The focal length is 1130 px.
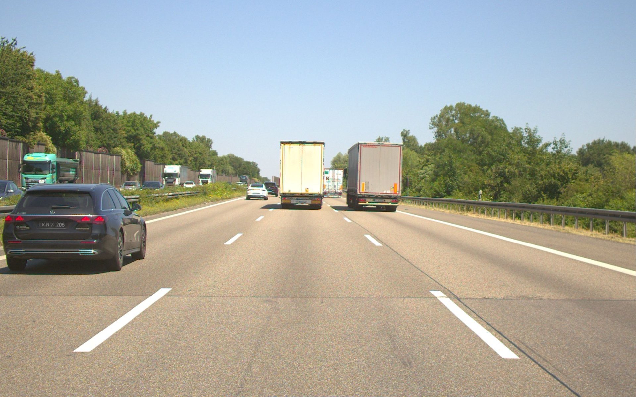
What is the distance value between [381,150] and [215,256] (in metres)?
42.7

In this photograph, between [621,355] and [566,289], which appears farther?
[566,289]

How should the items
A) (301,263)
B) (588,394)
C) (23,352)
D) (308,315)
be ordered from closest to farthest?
1. (588,394)
2. (23,352)
3. (308,315)
4. (301,263)

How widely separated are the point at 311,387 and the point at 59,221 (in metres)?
8.66

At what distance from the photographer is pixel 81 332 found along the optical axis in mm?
11189

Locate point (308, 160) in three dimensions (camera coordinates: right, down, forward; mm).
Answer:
(-405, -1910, 65264)

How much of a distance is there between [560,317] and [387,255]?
1006cm

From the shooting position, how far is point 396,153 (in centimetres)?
6443

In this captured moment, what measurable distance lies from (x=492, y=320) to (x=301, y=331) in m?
2.37

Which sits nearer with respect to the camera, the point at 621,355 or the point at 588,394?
the point at 588,394

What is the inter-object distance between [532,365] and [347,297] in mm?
5382

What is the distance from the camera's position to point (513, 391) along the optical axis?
27.7 ft

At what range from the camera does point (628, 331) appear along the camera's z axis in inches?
466

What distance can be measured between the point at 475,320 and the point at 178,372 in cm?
467

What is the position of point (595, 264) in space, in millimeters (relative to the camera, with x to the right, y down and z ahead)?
(5154, 1285, 20960)

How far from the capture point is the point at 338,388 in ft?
27.6

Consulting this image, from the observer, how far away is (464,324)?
12.3 meters

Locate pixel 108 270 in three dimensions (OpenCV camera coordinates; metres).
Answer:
(-3.13, 1.14, 17.09)

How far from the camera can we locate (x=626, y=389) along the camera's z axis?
28.1 ft

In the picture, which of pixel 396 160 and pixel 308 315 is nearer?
pixel 308 315

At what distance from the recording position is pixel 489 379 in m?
8.83

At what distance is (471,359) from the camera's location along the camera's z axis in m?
9.91

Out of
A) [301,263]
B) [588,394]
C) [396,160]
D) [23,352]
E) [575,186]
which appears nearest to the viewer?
[588,394]
